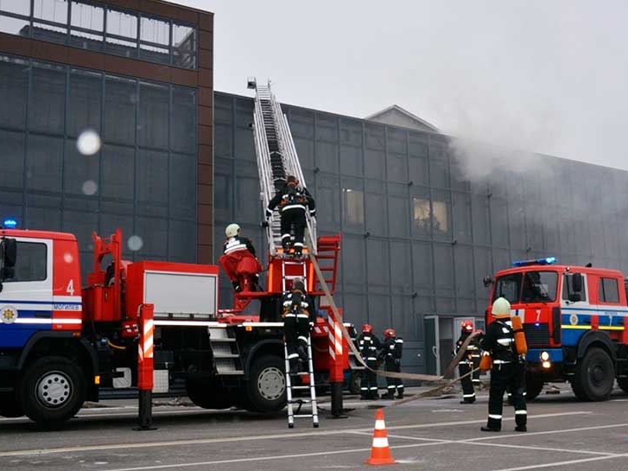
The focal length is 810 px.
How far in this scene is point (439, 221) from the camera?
28961 mm

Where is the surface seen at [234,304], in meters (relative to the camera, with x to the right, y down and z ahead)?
(-1.43, 1.24, 14.62)

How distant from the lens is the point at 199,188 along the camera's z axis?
2342cm

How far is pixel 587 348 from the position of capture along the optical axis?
16.8 m

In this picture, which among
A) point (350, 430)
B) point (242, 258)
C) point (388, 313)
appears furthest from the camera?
point (388, 313)

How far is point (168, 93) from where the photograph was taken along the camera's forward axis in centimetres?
2344

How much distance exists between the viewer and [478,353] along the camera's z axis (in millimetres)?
18243

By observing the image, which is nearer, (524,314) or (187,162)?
(524,314)

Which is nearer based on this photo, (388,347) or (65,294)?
(65,294)

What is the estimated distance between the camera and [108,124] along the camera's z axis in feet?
73.4

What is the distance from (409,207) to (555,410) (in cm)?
1440

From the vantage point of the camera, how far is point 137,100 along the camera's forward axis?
902 inches

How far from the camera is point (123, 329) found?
43.0 ft

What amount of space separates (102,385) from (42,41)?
12109 millimetres

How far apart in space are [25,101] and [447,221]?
14941mm

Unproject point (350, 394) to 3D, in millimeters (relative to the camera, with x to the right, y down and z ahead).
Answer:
(905, 3957, 20187)

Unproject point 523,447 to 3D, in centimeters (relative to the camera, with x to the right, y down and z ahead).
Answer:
(235, 237, 902)

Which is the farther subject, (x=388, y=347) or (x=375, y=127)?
(x=375, y=127)

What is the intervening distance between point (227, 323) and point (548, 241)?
2110 cm

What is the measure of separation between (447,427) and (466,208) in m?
18.8

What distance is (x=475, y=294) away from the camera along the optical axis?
2927 centimetres

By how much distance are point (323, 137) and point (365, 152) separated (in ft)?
5.86

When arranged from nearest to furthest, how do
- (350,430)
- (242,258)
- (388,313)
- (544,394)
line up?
(350,430) < (242,258) < (544,394) < (388,313)
